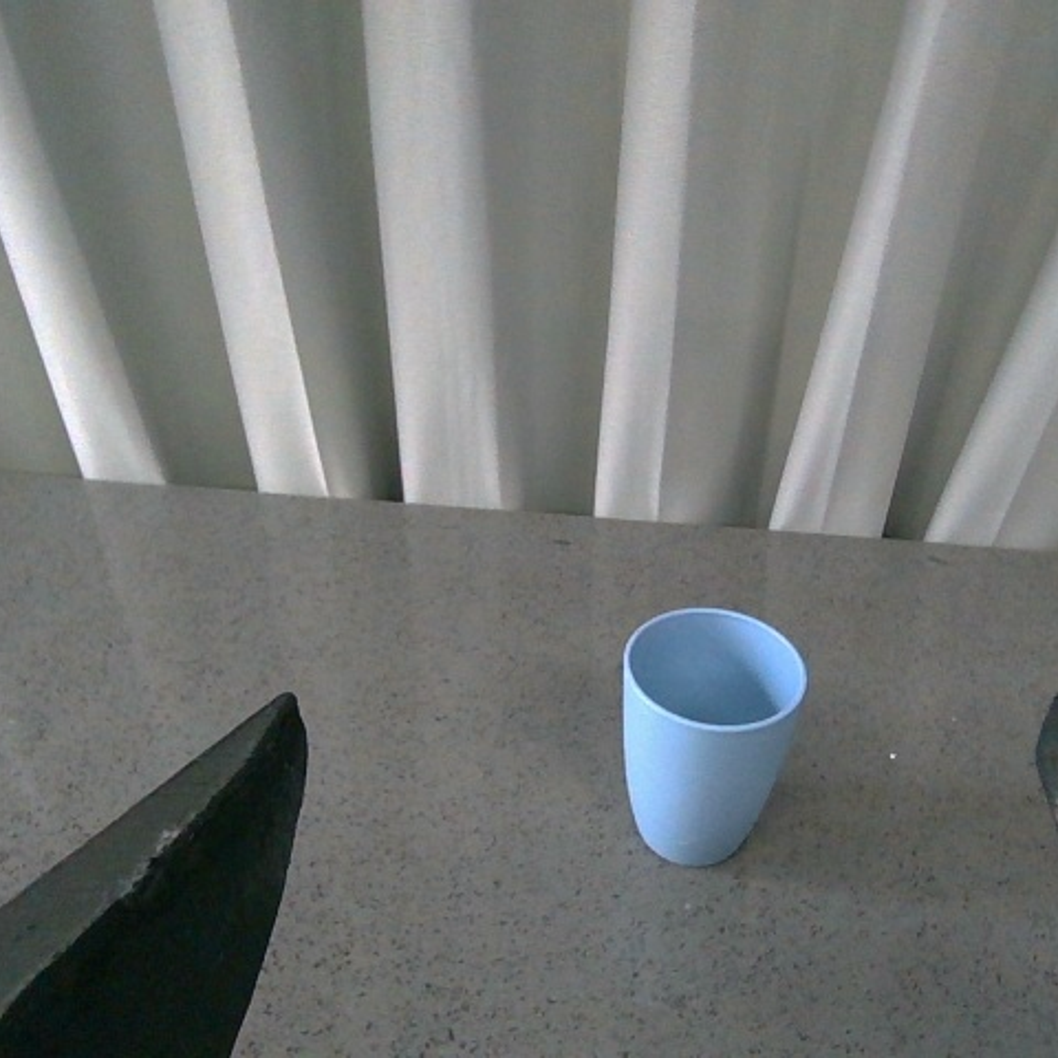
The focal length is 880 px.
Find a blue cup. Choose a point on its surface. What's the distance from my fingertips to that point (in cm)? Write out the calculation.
Where the fingertips would meet: pixel (658, 727), depth ≈ 10.2 cm
Blue cup: pixel (708, 732), depth ≈ 34.8 cm
Forward = object depth − fingertip depth = 34.8 − 10.2 = 24.6 cm
Right of the fingertips ≈ 4.1 cm
Down from the fingertips ≈ 5.4 cm
Straight-line distance = √(forward² + right² + down²) = √(24.6² + 4.1² + 5.4²) = 25.5 cm
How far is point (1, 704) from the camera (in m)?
0.496
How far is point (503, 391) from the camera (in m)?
0.635
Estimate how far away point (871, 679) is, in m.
0.526
